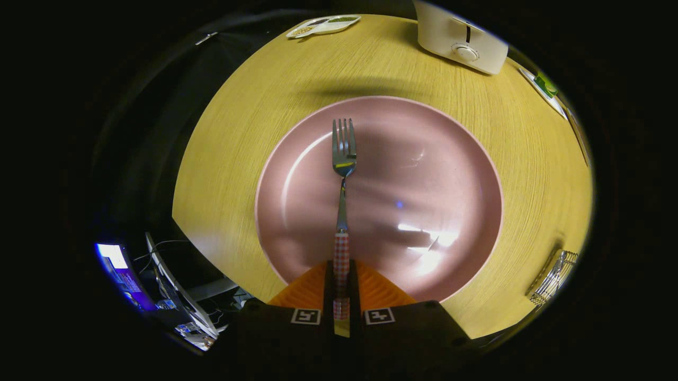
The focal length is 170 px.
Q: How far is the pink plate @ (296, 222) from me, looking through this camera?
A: The camera is 157 mm from the pink plate @ (296, 222).
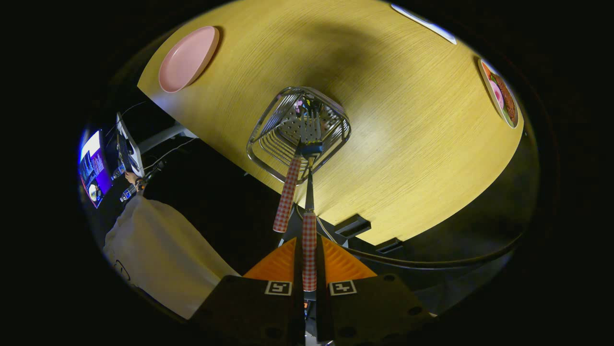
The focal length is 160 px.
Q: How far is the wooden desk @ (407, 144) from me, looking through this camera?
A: The camera is 208 mm from the wooden desk @ (407, 144).
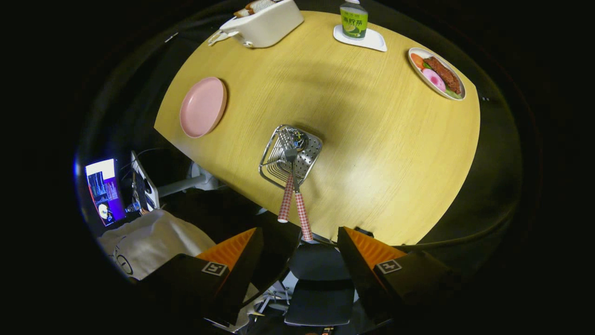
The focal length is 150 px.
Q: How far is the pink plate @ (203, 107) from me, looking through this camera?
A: The camera is 341 mm from the pink plate @ (203, 107).
